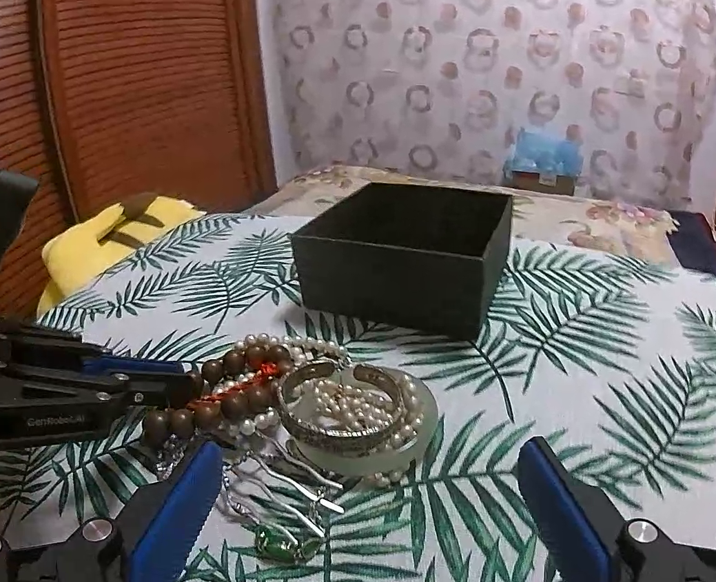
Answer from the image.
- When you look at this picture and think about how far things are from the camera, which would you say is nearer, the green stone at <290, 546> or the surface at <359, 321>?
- Going with the green stone at <290, 546>.
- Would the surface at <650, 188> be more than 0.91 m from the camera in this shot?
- Yes.
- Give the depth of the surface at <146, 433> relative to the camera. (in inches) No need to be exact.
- 7 in, roughly.
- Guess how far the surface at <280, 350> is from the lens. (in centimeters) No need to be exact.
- That's 23 cm.
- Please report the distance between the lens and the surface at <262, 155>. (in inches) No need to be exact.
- Maybe 59 in.
